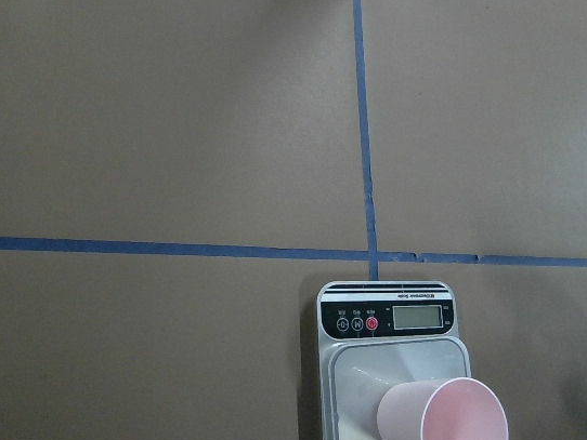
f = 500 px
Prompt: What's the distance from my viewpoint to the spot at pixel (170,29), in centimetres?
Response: 47.4cm

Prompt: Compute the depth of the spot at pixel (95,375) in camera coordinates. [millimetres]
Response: 395mm

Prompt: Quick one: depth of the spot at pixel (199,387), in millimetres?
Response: 418mm

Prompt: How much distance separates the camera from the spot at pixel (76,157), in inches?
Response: 16.7in

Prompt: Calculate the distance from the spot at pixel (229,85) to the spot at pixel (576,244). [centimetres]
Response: 44.4cm

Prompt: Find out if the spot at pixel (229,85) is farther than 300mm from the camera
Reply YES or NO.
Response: YES

